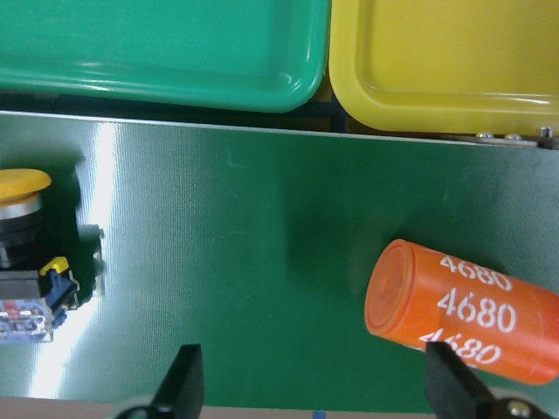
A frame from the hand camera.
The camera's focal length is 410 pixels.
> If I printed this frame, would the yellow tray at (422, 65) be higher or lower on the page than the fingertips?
higher
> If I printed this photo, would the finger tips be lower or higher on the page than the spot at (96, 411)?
higher
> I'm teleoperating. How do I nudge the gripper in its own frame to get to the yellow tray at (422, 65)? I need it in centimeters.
7 to the right, 14 up, 11 forward
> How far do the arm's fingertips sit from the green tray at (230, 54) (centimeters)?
18
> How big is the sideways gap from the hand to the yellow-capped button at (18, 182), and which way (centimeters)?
12 to the left
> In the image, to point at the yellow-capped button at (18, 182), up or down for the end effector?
up
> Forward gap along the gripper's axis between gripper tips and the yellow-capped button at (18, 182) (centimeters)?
2
